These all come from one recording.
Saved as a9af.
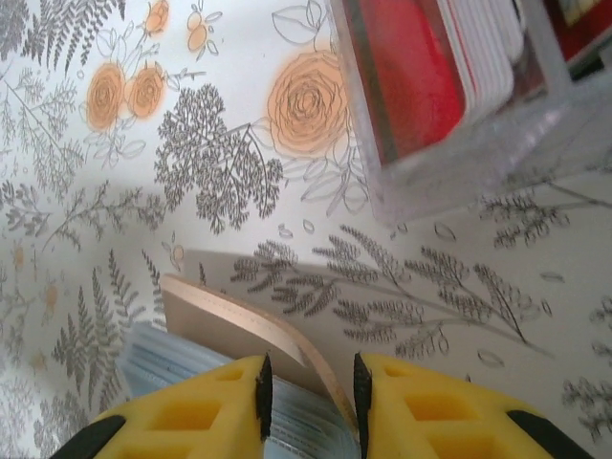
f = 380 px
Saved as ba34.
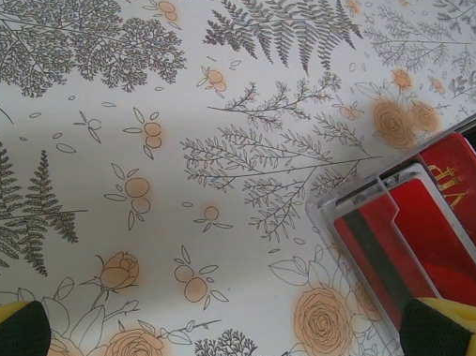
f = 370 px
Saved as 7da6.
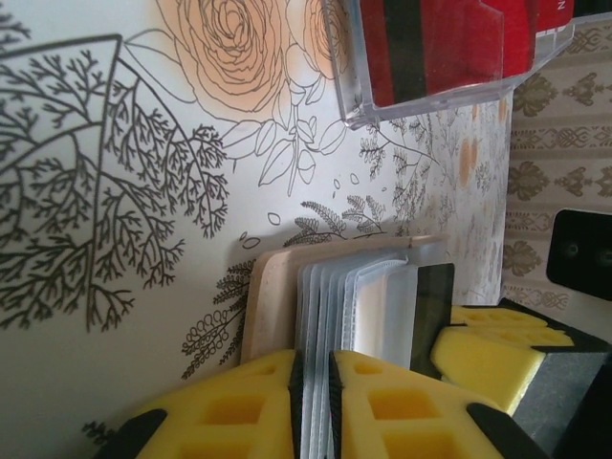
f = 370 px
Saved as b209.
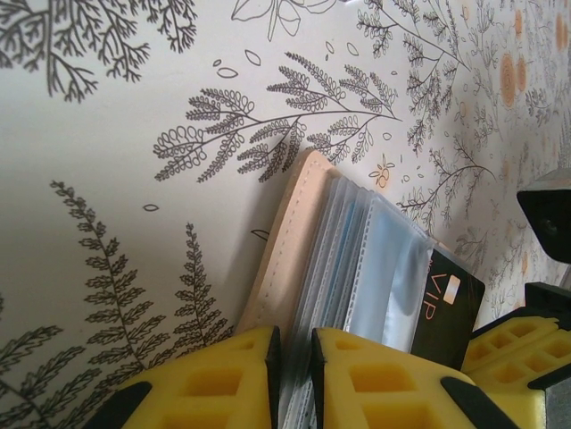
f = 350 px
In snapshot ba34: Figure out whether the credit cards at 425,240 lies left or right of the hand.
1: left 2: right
2
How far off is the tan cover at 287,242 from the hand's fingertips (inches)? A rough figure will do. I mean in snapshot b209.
1 in.
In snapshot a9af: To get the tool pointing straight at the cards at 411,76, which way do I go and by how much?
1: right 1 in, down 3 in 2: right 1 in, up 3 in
2
